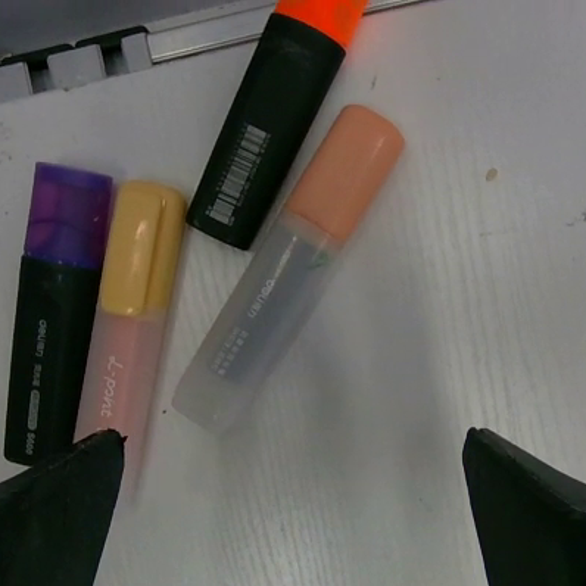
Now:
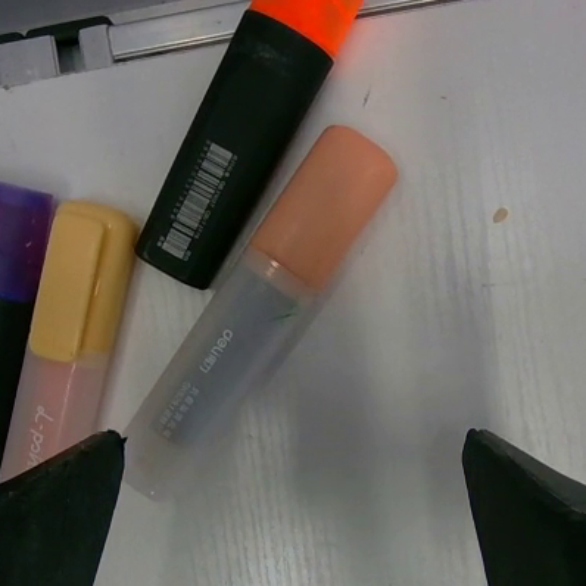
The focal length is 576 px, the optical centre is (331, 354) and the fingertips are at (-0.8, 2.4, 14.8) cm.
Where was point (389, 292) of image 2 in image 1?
[402, 244]
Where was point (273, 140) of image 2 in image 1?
[299, 120]
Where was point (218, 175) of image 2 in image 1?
[255, 152]
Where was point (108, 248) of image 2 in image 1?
[164, 217]
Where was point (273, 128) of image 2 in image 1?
[299, 110]
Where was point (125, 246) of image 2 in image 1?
[178, 216]
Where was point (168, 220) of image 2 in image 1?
[214, 191]
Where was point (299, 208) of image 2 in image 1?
[325, 175]
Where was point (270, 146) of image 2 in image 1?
[296, 126]
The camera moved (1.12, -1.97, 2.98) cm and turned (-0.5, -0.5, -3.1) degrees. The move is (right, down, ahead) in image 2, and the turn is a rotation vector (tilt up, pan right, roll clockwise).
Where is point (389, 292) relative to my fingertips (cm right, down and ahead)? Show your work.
Same point in image 1: (402, 244)
Lens distortion: small
Without the rotation = (402, 244) rotated by (0.5, 0.5, 3.1) degrees = (413, 243)
Parallax in y = 243 - 292 = -49 px
Pixels from centre = 243 - 354 = -111 px
Depth = (focal length · move down - pixels from centre · move ahead) / parallax = (576 · (-1.97) - (-111) · 2.98) / (-49) = (-1134.72 - (-330.78)) / (-49) = -803.94 / (-49) = 16.4 cm
Right of the camera = (x - centre x) · depth / focal length = (389 - 331) · 16.4 / 576 = 1.7 cm
Down from the camera = (y - centre y) · depth / focal length = (292 - 354) · 16.4 / 576 = -1.8 cm
Offset = (right, down, depth) - fingertips = (1.7, -1.8, 16.4) - (-0.8, 2.4, 14.8) = (2.5, -4.2, 1.6) cm
Between the fingers? no
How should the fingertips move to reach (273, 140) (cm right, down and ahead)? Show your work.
Same point in image 1: (299, 120)
Lens distortion: small
Without the rotation = (299, 120) rotated by (0.5, 0.5, 3.1) degrees = (317, 113)
Parallax in x = 317 - 273 = 44 px
Pixels from centre = 317 - 331 = -14 px
Depth = (focal length · move right - pixels from centre · move ahead) / parallax = (576 · 1.12 - (-14) · 2.98) / 44 = (645.12 - (-41.72)) / 44 = 686.84 / 44 = 15.6 cm
Right of the camera = (x - centre x) · depth / focal length = (273 - 331) · 15.6 / 576 = -1.6 cm
Down from the camera = (y - centre y) · depth / focal length = (140 - 354) · 15.6 / 576 = -5.8 cm
Offset = (right, down, depth) - fingertips = (-1.6, -5.8, 15.6) - (-0.8, 2.4, 14.8) = (-0.8, -8.2, 0.8) cm
Between the fingers? no
